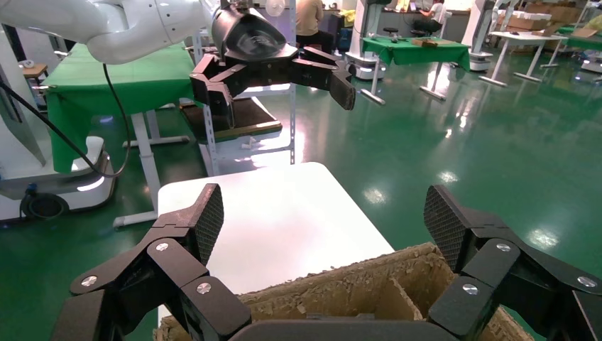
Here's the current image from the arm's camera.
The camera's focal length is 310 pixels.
which one is more distant the spot at pixel (458, 108) or the table @ (262, 212)
[A] the spot at pixel (458, 108)
[B] the table @ (262, 212)
Answer: [A] the spot at pixel (458, 108)
In this picture, how far from the camera is the spot at pixel (561, 247)?
[A] 0.92 m
[B] 1.31 m
[C] 2.66 m
[D] 1.87 m
Answer: [D] 1.87 m
what is distance of the spot at pixel (417, 188) to the camera
[A] 1.08 m
[B] 1.58 m
[C] 2.32 m
Answer: [C] 2.32 m
Please report the distance between the lens and the spot at pixel (371, 40).
[A] 0.79 m
[B] 1.70 m
[C] 7.97 m
[D] 3.69 m
Answer: [D] 3.69 m
Find the distance between the spot at pixel (200, 24) and the camera.
[A] 0.12 m
[B] 0.56 m
[C] 0.26 m
Answer: [B] 0.56 m
Please compute the straight-line distance between the spot at pixel (368, 224) and the table @ (262, 212).
[A] 0.32 m
[B] 0.70 m
Answer: [A] 0.32 m
